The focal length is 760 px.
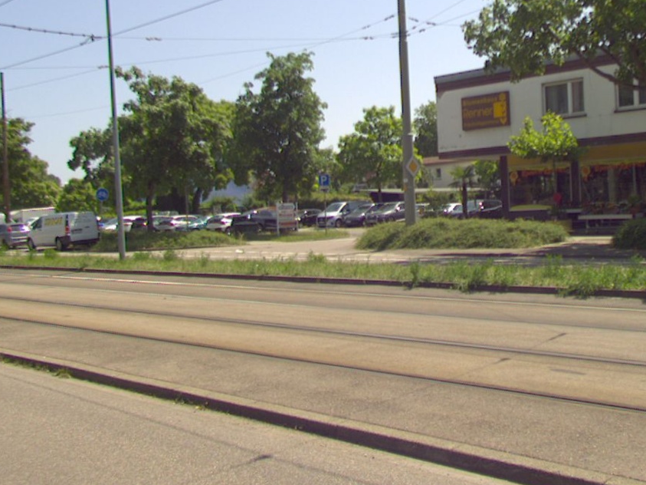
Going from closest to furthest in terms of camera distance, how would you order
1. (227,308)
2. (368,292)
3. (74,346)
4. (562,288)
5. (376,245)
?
(74,346)
(562,288)
(227,308)
(368,292)
(376,245)

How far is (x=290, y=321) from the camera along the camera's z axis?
415 inches

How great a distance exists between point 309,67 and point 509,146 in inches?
643

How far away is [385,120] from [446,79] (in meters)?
27.6

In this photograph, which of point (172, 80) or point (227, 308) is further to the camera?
point (172, 80)

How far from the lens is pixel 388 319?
1022 centimetres

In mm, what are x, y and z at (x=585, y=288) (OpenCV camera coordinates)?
(3894, 672, 11070)

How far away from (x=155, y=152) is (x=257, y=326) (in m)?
29.6

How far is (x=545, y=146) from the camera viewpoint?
2709 cm

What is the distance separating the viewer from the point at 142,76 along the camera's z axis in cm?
4221

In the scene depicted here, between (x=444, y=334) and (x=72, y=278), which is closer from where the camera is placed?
(x=444, y=334)

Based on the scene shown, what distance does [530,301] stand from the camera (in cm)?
1115

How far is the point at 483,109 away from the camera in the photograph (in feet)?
106

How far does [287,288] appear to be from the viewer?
15118 mm

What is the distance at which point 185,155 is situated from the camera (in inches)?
1540

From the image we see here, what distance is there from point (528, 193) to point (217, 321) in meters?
26.3

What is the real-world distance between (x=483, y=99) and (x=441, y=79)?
2.59m

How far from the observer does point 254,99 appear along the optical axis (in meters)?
43.4

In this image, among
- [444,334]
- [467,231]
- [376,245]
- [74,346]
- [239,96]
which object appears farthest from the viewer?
[239,96]

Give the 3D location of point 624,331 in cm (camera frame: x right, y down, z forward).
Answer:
(340, 97, 840)

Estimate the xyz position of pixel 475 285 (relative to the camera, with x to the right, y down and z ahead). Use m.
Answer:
(2.52, 0.69, 12.45)

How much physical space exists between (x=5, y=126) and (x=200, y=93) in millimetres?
20399

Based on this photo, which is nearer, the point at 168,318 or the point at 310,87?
the point at 168,318
